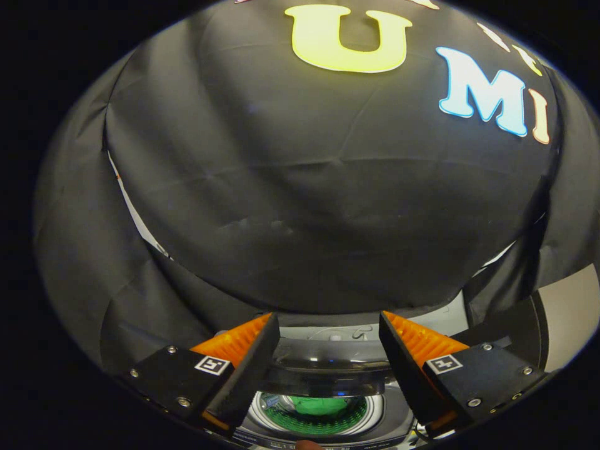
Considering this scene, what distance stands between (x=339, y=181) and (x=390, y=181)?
0.144 m

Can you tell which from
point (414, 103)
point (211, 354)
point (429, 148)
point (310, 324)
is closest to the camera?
point (211, 354)

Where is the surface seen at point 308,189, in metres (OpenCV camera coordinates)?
(0.020, -0.106, 0.522)

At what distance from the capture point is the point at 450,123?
37.5cm

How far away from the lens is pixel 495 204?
1.594ft

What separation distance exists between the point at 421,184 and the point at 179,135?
0.652m

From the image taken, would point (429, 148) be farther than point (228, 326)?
No

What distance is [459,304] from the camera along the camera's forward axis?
2.657ft

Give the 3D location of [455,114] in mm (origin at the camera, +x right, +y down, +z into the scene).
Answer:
(400, -360, 352)

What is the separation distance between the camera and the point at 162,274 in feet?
1.684

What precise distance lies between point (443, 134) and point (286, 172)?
443 mm

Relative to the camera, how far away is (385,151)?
457 millimetres

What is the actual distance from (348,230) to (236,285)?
0.472m

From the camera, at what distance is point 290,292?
30.65 inches

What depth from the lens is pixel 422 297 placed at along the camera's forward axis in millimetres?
830

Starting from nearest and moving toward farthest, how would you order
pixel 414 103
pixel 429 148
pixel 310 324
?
1. pixel 414 103
2. pixel 429 148
3. pixel 310 324

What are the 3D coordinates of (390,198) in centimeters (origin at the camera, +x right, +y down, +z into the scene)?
(25.6, -9.0, 53.9)

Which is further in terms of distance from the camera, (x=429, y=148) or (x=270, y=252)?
(x=270, y=252)

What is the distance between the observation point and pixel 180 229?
1.699 feet

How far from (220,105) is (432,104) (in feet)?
1.686

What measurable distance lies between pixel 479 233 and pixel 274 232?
0.779 m

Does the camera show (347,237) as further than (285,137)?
Yes

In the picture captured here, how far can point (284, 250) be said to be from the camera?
2.108 feet
